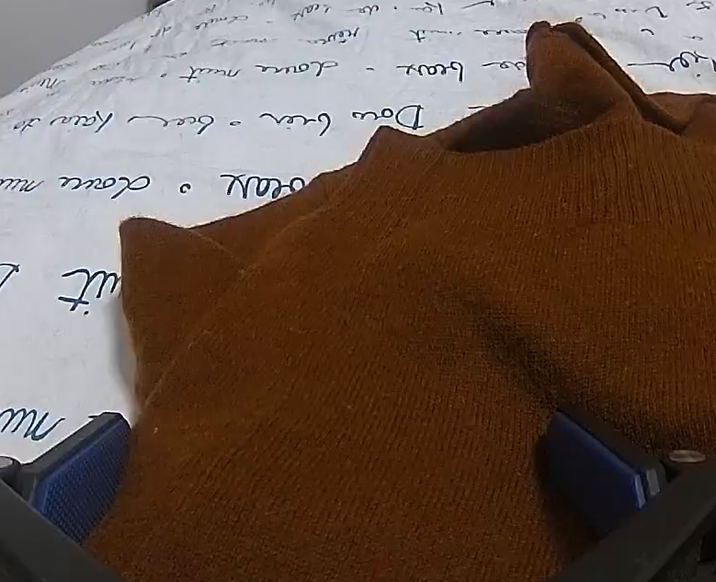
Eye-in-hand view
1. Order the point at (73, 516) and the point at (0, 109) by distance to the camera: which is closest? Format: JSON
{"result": "point at (73, 516)"}
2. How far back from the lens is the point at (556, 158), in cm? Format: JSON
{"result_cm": 23.5}
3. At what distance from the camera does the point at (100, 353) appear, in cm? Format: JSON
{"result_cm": 20.2}
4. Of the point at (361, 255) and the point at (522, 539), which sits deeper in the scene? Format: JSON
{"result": "point at (361, 255)"}
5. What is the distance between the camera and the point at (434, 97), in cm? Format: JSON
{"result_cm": 32.9}
